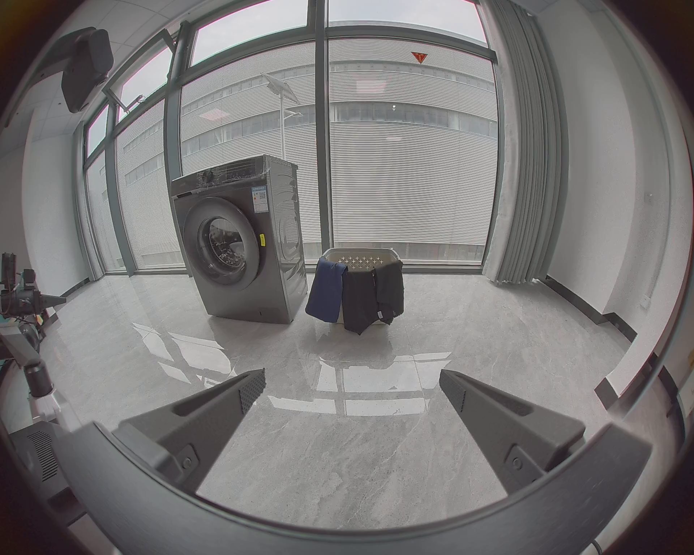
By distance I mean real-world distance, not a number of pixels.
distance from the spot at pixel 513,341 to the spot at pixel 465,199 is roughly 117 cm
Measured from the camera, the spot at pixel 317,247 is 159 cm away.
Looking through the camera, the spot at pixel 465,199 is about 136 cm away.
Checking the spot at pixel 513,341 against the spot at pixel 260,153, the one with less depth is the spot at pixel 513,341.
